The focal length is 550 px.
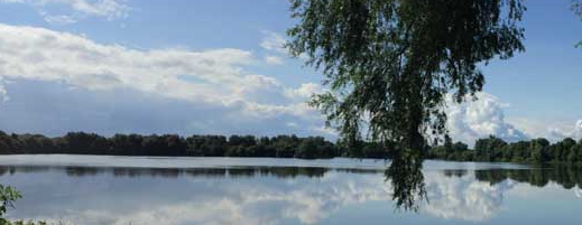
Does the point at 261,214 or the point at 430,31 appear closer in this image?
the point at 430,31

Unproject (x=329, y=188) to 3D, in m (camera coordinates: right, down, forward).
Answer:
(2.34, 4.76, 34.48)

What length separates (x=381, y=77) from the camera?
1102 cm

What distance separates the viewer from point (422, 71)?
34.6 ft

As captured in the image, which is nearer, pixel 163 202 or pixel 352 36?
pixel 352 36

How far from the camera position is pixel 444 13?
10100mm

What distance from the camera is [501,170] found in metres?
68.8

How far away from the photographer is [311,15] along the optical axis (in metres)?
11.7

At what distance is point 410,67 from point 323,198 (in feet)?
61.8

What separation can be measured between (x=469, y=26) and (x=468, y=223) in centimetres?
1298

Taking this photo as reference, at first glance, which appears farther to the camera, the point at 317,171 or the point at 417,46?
the point at 317,171

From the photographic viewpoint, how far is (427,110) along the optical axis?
1100cm

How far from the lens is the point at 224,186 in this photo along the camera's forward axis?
117 feet

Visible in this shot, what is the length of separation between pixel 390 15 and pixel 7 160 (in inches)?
2796

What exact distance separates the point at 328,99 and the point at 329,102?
8 centimetres

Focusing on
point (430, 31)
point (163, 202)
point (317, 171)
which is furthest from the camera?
point (317, 171)

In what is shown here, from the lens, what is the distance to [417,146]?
10.8 m

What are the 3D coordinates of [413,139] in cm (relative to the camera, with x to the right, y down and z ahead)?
(236, 52, 1080)

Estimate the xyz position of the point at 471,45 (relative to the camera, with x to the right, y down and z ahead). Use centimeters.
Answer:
(341, -128, 1062)

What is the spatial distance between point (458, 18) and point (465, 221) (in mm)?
13783

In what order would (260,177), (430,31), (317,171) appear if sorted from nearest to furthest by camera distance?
(430,31) < (260,177) < (317,171)

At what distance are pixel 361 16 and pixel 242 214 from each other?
13095 millimetres

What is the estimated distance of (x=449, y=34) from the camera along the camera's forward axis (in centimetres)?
1022
